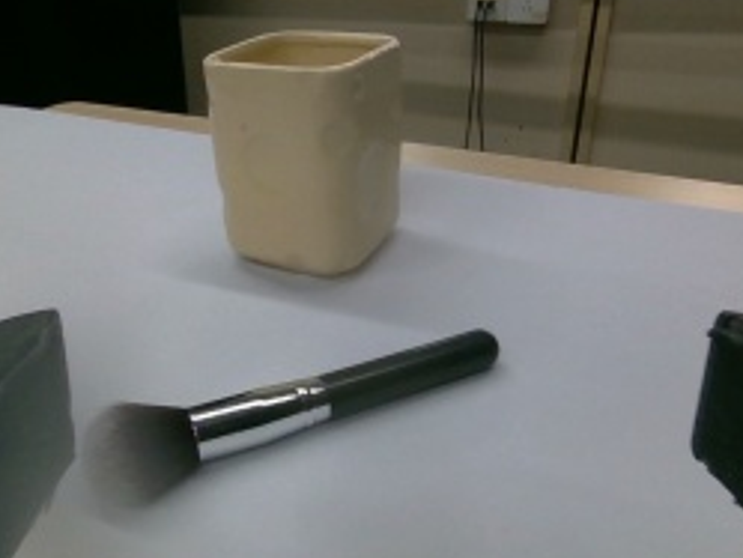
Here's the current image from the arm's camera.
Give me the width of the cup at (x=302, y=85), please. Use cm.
9.5

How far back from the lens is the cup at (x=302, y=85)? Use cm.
28.5

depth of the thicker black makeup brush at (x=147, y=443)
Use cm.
21.7

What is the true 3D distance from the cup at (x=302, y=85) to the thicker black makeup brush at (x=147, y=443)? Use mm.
165

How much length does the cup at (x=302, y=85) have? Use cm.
13.5

